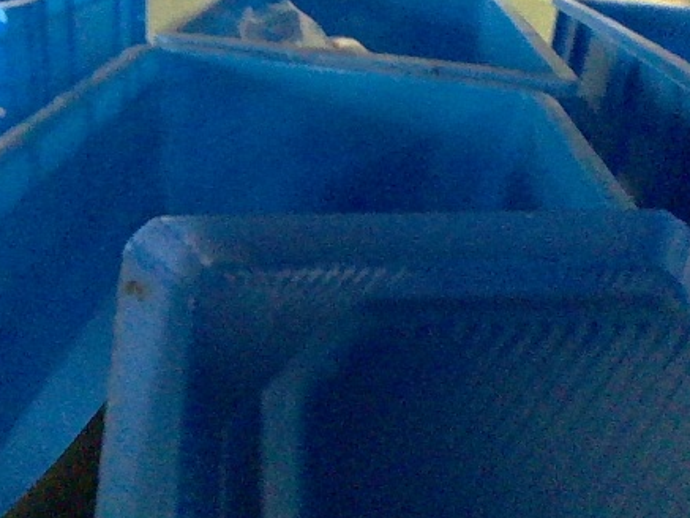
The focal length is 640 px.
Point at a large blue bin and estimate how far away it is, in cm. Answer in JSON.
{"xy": [455, 35], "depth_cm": 91.7}
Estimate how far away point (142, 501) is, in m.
0.112
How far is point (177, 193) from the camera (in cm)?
55.4
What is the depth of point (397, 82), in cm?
49.4
